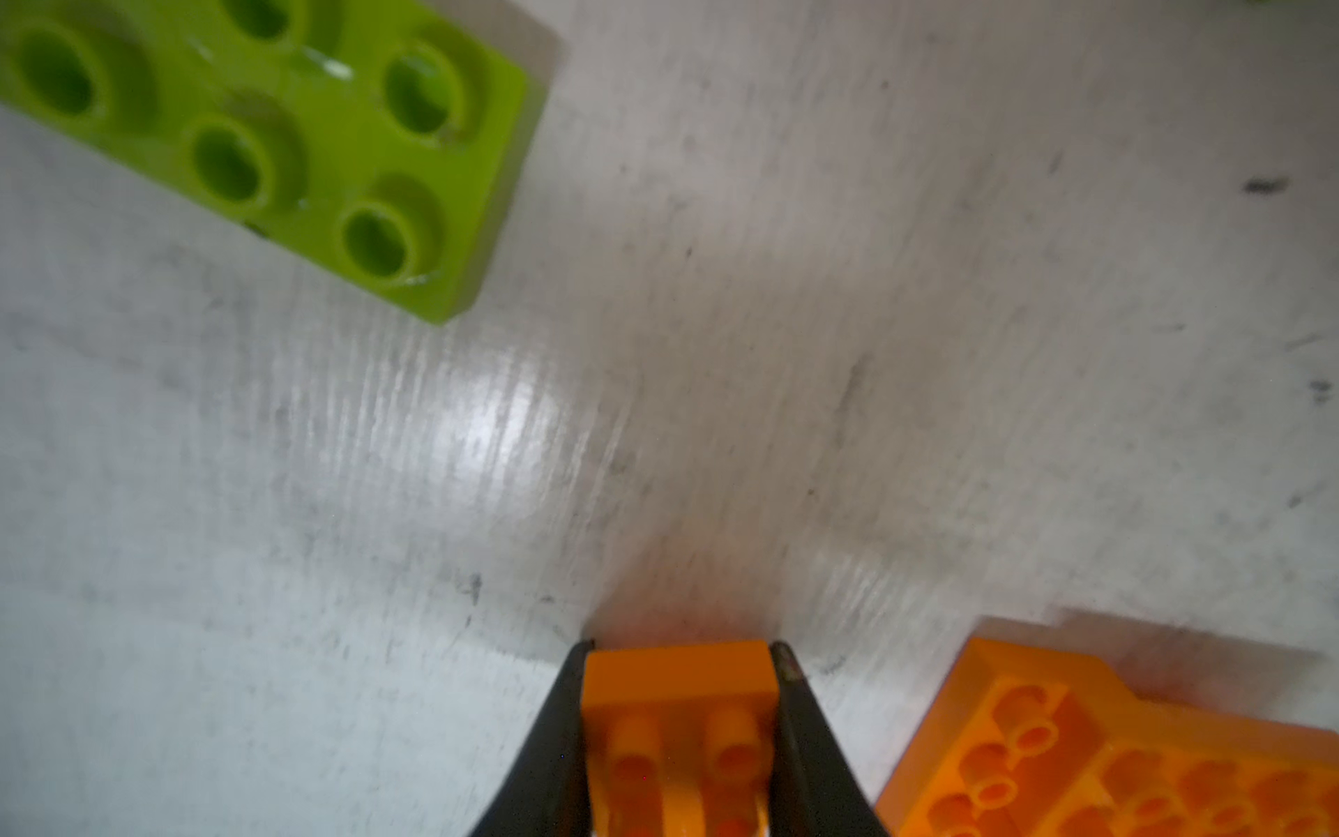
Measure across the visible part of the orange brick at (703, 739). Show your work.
Physical size ≈ 2.9 cm
Endpoints: (586, 739), (772, 739)
Size in pixels = 772 − 586 = 186 px
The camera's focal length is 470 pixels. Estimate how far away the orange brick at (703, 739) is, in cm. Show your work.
Depth = focal length × physical size / size in pixels = 470 × 2.9 / 186 = 7.3 cm
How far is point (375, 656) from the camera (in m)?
0.096
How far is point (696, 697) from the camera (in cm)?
7.5
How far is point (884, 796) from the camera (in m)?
0.118
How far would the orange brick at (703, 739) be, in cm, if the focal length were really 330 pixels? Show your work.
Depth = focal length × physical size / size in pixels = 330 × 2.9 / 186 = 5.1 cm
